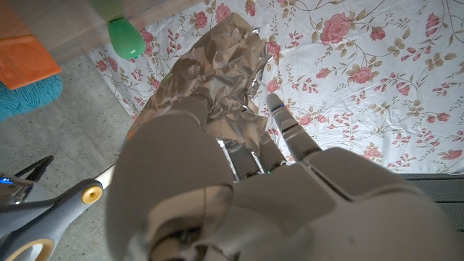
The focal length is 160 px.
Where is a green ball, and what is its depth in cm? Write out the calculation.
Location: (127, 42)
Opposite edges: (112, 44), (138, 32)
Size in the image = √((138 − 112)² + (44 − 32)²) = 29 px
Actual size ≈ 6.1 cm
Depth = focal length × actual size ÷ size in the image = 160 × 6.1 ÷ 29 = 33.7 cm
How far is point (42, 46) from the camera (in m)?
0.264
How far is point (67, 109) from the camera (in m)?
0.785
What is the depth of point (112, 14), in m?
0.301
